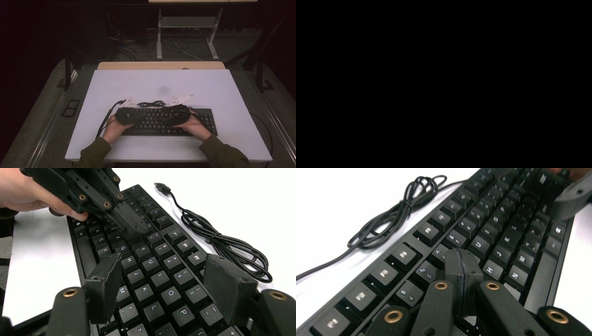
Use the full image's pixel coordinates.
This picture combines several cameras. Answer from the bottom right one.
Tell me if the spot at pixel <435, 213> is farther away than the spot at pixel <414, 253>. True or false? Answer: True.
How much greater is the camera distance to the spot at pixel <391, 174> than to the spot at pixel <490, 235> in centimeters? Digits only. Answer: 5.5
Distance of the keyboard at <505, 220> from the lens in centimeters? Digits only. Answer: 14.8
Estimate how far from the lens the spot at pixel <307, 226> is. In centimeters, please. Digits only. Answer: 13.5
If I drew a straight line from the keyboard at <505, 220> to the spot at pixel <307, 226>, how long would it be in centimeters? Digits only. Answer: 18.4
how far is the spot at pixel <435, 213> from the spot at pixel <345, 315> in real life
In centimeters, please. Digits only. Answer: 10.0
